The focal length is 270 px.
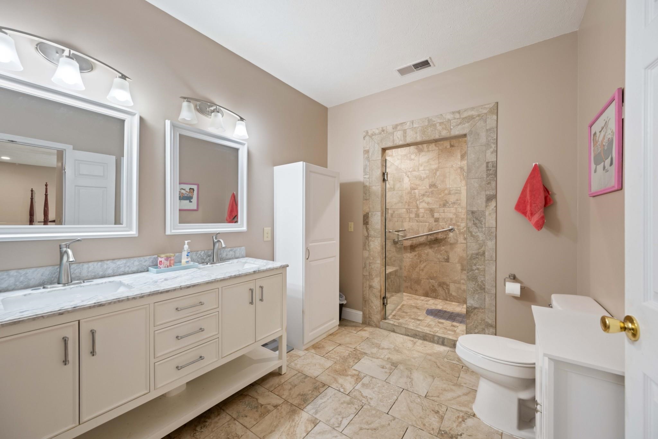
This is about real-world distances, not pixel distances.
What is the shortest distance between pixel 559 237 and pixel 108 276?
315 centimetres

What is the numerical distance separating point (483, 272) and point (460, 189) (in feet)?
5.92

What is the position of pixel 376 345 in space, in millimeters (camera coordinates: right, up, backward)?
(450, -1206, -2584)

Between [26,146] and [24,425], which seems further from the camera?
[26,146]

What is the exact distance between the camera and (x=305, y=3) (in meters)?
1.82

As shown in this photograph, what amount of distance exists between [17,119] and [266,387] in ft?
6.95

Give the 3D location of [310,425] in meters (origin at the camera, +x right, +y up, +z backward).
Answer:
(-0.11, -1.21, -1.59)

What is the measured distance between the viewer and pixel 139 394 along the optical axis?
1.30 meters

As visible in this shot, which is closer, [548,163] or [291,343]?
[548,163]

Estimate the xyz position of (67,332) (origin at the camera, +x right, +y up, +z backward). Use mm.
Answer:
(-1055, -456, -1093)

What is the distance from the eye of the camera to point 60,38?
4.87 feet

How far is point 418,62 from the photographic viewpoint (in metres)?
2.48

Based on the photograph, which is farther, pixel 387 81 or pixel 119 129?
pixel 387 81

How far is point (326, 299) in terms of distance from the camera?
279 cm

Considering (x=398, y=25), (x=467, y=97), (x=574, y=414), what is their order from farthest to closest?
(x=467, y=97) → (x=398, y=25) → (x=574, y=414)

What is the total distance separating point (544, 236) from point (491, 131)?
97cm

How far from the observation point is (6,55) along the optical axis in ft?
4.17

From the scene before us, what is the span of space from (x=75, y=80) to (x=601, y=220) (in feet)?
9.97

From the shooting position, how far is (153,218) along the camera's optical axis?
1844mm

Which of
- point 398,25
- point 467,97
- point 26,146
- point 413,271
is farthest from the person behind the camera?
point 413,271

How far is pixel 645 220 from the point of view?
0.68 meters

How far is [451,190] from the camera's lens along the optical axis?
392 centimetres

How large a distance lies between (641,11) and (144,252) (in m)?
2.44
